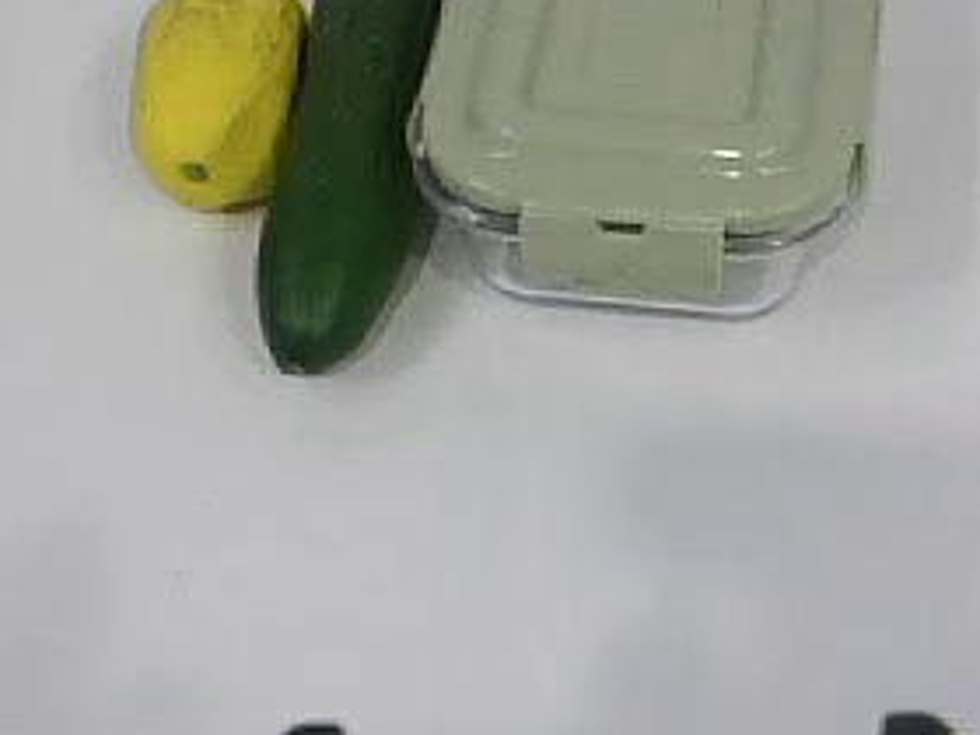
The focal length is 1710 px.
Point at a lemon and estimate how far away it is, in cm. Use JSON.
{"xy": [218, 50], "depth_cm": 43.2}
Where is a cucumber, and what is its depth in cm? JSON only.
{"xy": [344, 225], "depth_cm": 41.5}
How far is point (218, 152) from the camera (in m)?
0.43
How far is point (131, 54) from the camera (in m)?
0.49
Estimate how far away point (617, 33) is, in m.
0.41
